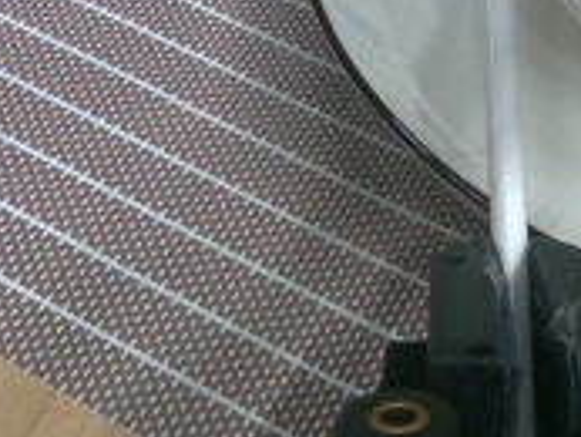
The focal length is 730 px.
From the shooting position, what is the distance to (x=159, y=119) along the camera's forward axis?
168mm

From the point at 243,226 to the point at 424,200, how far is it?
3.7 centimetres

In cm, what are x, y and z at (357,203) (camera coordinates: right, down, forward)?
(1.4, -0.3, 15.3)

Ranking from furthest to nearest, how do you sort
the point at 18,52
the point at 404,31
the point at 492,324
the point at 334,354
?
the point at 18,52
the point at 404,31
the point at 334,354
the point at 492,324

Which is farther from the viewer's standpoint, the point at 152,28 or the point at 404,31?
the point at 152,28

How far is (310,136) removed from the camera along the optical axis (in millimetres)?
162

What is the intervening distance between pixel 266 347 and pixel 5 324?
0.05m

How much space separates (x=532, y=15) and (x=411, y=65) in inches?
1.32

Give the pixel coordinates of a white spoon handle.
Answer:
(505, 129)

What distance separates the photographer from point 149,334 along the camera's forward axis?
14.3 cm

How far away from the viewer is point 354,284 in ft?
0.47

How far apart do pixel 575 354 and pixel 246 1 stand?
13.3cm

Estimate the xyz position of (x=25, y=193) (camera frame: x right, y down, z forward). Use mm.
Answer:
(-52, -5, 162)

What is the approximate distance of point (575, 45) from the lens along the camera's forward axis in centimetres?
15.6

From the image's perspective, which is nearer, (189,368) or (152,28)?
(189,368)

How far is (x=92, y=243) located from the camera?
0.507ft

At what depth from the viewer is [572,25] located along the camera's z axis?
15.8 centimetres

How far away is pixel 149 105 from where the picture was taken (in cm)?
17.0
